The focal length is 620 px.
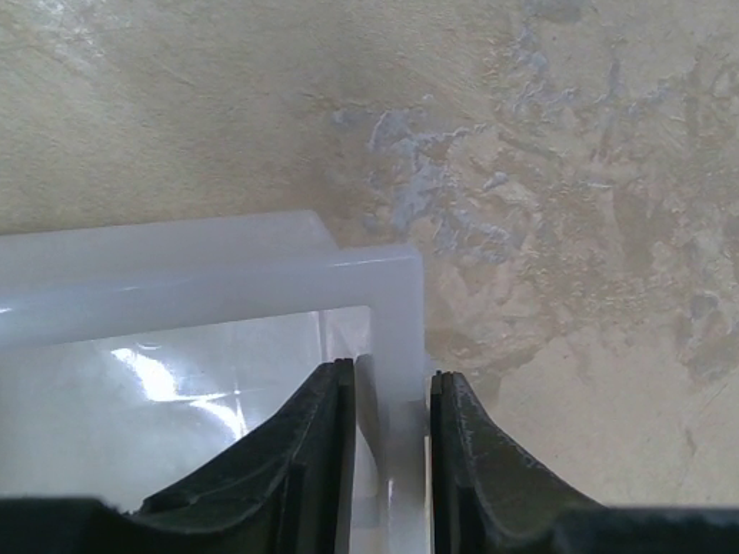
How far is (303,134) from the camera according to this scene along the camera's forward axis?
0.186 meters

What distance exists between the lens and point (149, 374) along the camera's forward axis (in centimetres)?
19.7

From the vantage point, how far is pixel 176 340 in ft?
0.642

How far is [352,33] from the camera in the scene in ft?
0.593

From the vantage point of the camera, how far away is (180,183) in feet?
0.593

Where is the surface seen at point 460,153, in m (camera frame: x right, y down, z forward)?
(0.031, -0.041, 0.201)

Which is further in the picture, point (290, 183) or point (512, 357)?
point (512, 357)

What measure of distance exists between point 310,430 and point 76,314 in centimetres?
5.9

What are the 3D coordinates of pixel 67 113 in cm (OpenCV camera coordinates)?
(-7.8, -4.3, 16.8)

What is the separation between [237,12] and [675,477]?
0.270 metres

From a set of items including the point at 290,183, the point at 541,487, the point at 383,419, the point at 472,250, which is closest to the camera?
the point at 541,487

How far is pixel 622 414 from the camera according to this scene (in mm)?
257

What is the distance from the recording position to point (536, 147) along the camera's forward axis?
207 millimetres

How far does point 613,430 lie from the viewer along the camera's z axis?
0.848ft

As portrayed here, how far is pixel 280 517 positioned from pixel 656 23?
0.683ft

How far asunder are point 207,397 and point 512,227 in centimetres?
11.8

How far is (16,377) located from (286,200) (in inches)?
3.68

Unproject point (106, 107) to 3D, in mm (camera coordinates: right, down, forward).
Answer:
(-69, -45, 170)

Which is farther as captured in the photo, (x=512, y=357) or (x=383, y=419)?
(x=512, y=357)

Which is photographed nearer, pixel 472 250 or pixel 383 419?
pixel 383 419

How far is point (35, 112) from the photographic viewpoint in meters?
0.166

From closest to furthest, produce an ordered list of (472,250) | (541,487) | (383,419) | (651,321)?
(541,487) < (383,419) < (472,250) < (651,321)
